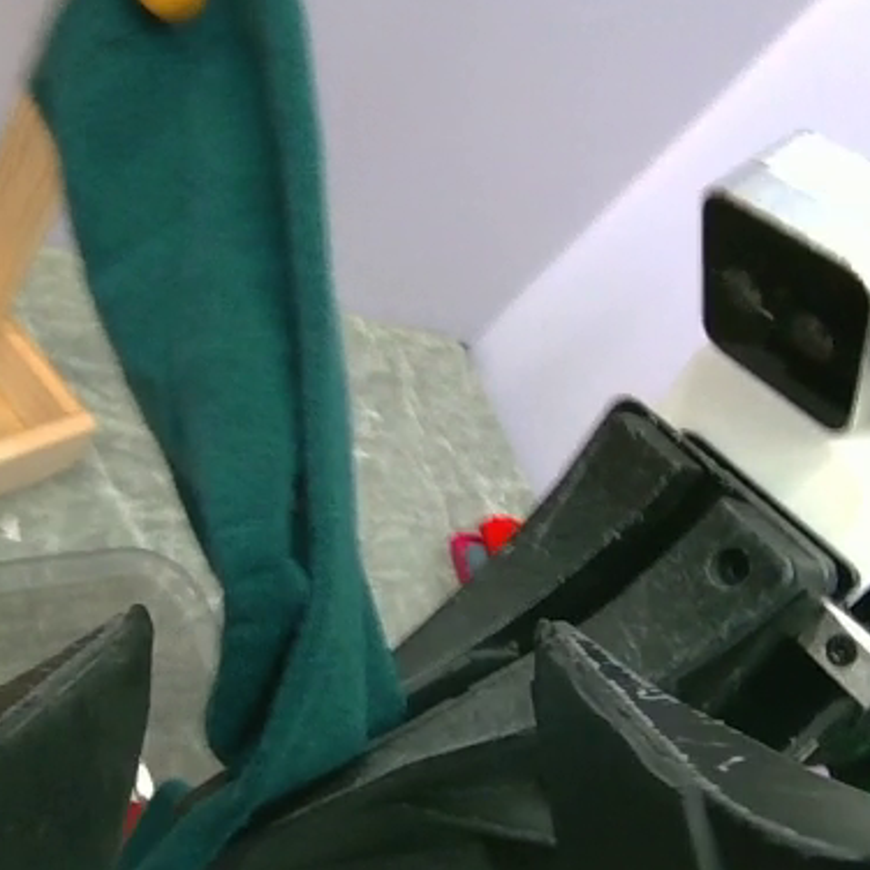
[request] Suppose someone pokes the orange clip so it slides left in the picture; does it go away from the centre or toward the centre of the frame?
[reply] away from the centre
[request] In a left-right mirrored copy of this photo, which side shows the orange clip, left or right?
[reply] right
